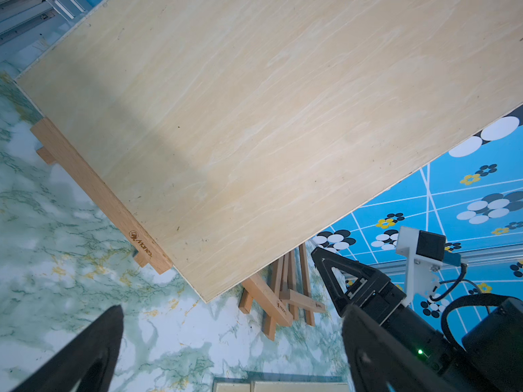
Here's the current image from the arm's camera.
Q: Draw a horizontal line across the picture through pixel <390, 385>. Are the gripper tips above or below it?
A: Above
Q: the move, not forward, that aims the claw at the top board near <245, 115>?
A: 2 centimetres right, then 5 centimetres up
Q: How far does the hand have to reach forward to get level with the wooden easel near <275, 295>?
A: Approximately 25 centimetres
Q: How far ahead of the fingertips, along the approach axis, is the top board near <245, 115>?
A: Approximately 17 centimetres
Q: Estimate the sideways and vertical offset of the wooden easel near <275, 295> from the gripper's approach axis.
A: 9 centimetres right, then 29 centimetres down
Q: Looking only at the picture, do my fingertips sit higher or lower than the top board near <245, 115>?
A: Lower
